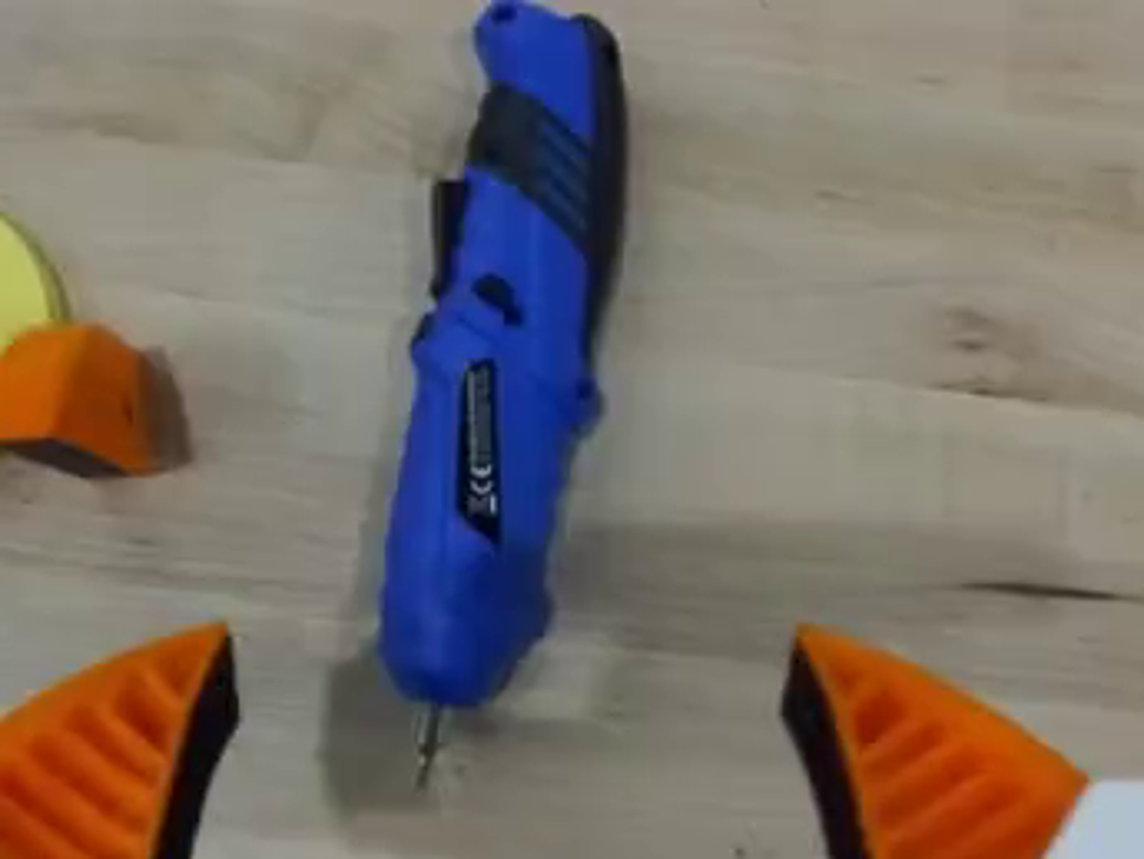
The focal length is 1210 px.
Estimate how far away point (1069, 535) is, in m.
0.379
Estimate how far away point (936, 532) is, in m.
0.379
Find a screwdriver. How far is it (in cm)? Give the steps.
Pixel: (535, 200)
Opposite edges: (416, 385), (597, 409)
Size in pixels = √((597 - 416)² + (409 - 385)²) = 183 px
True size ≈ 5.3 cm
Depth = focal length × true size / size in pixels = 1210 × 5.3 / 183 = 35.0 cm
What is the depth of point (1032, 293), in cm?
38.1
